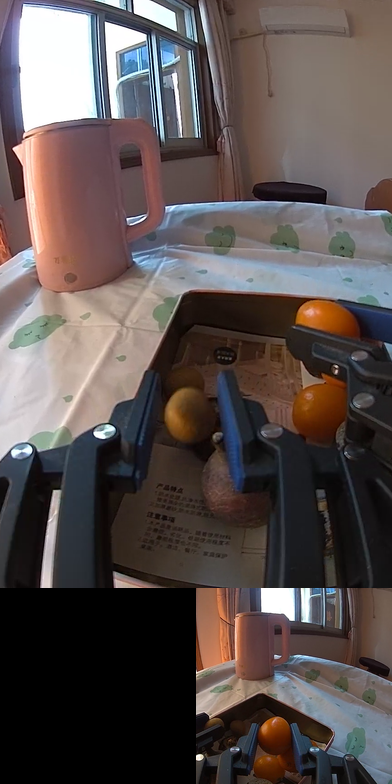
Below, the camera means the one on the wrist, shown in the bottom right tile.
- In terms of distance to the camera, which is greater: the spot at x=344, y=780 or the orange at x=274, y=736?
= orange at x=274, y=736
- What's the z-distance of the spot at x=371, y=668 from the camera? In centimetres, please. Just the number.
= 164.1
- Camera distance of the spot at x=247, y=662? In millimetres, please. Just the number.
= 341
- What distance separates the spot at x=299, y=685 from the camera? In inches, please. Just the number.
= 13.3
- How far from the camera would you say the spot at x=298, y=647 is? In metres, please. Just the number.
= 1.392
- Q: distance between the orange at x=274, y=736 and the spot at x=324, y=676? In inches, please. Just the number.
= 11.7
